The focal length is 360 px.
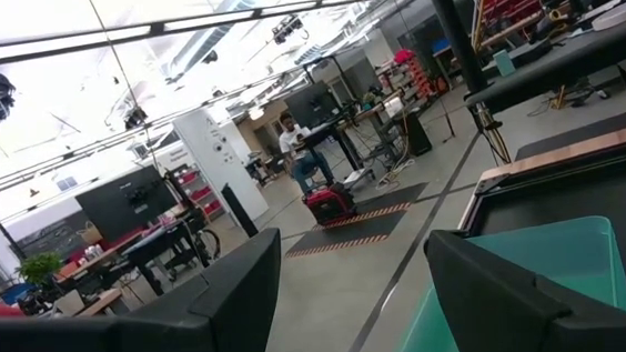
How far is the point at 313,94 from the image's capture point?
13.548 ft

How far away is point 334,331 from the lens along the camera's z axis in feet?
6.646

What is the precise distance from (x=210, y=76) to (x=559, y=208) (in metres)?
4.834

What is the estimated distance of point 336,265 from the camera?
9.193 ft

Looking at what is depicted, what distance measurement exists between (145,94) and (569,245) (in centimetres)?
493.2

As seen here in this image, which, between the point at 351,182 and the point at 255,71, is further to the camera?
the point at 255,71

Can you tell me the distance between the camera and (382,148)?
4362 millimetres

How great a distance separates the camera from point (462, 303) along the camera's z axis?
0.084 metres

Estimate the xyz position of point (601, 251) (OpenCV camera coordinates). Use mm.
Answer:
(307, 80, 368)

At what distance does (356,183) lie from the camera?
14.975ft

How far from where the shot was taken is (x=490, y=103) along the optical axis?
0.895m

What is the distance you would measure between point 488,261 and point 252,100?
5139mm

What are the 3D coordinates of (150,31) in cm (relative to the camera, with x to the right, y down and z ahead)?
(-124.6, -110.8, 279.4)

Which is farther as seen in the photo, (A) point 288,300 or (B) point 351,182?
(B) point 351,182

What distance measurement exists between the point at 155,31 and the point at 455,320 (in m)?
3.231

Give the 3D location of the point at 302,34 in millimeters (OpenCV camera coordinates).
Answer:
(-137, -1892, 4848)

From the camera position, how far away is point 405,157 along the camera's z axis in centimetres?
438.5

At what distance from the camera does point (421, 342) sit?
0.382 m

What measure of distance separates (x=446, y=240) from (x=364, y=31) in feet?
16.691

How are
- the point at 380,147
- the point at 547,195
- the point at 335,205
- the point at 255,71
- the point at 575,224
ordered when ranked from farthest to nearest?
the point at 255,71, the point at 380,147, the point at 335,205, the point at 547,195, the point at 575,224

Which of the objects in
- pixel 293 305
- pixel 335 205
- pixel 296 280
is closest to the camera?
pixel 293 305

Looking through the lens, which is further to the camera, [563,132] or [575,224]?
[563,132]

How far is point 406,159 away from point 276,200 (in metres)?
2.003
